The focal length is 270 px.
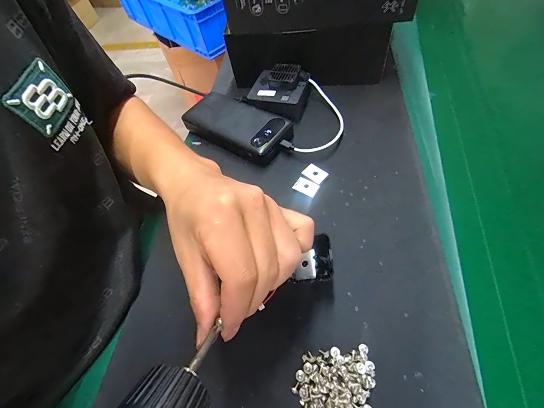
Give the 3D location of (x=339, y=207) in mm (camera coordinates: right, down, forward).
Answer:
(76, 4, 299)

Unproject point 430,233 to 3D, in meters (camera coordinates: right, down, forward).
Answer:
(0.159, 0.029, 0.267)

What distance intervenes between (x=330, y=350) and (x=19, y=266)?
0.777ft

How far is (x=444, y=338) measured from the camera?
0.219 m

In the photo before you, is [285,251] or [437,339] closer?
[285,251]

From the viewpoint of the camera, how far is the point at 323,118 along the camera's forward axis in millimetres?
381

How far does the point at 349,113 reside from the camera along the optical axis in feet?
1.223

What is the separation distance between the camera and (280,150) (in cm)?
35.5

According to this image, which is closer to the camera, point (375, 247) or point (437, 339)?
point (437, 339)

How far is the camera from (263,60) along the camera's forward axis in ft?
1.310

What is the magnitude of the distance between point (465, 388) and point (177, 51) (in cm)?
122.4

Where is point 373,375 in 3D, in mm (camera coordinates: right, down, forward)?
(79, 133, 208)

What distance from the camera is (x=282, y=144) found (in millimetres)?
352

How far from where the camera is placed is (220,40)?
83.0 centimetres

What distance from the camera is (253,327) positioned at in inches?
9.31

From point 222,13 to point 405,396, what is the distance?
37.06 inches

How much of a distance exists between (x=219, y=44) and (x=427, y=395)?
95.3 centimetres

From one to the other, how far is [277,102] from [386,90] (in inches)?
6.69

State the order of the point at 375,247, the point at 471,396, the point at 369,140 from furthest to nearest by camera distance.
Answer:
1. the point at 369,140
2. the point at 375,247
3. the point at 471,396

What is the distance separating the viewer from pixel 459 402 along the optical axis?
0.641 ft

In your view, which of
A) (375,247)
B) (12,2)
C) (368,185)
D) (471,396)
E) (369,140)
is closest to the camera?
(12,2)

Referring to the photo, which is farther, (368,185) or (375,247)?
(368,185)

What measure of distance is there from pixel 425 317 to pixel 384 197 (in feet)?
0.418
